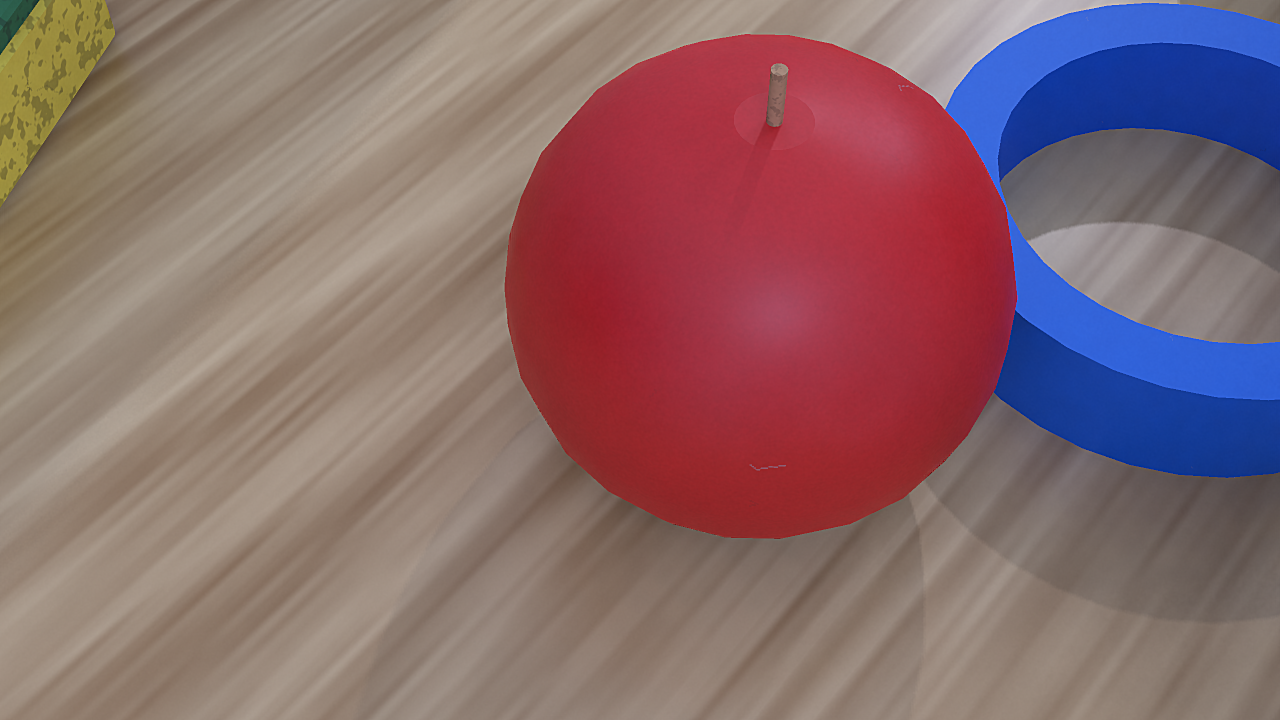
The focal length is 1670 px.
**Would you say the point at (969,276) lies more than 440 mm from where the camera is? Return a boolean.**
false

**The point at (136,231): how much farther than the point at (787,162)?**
By about 93 mm.

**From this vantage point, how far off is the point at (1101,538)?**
The point at (1101,538) sits about 293 mm away.

